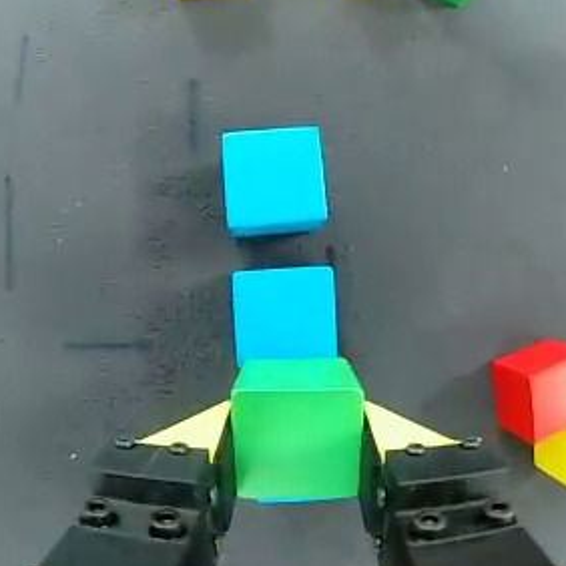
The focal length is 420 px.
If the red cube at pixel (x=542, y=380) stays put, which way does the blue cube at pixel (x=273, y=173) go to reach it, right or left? Right.
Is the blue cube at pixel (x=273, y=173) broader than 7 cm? No.
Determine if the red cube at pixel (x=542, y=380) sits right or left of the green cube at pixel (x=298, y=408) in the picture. Right.
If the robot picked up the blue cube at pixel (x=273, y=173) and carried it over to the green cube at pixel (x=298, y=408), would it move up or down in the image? Down.
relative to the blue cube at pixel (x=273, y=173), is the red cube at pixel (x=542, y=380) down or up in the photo Down.
